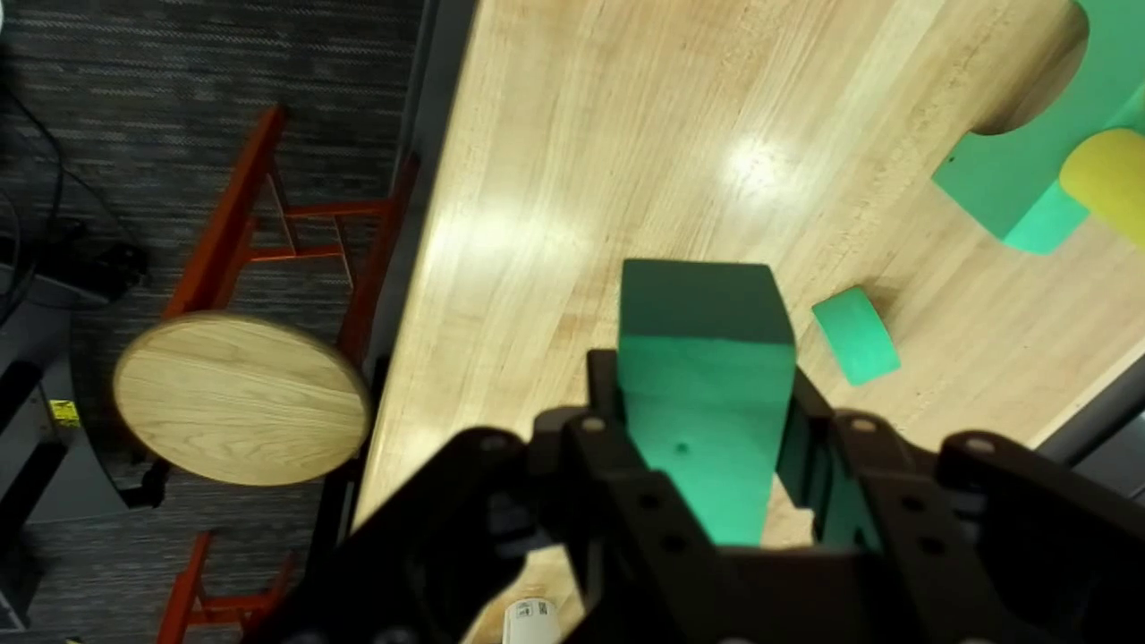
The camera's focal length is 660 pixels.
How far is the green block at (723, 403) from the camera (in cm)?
14.5
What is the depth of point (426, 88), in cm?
130.4
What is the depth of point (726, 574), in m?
0.078
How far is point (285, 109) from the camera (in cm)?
133.1
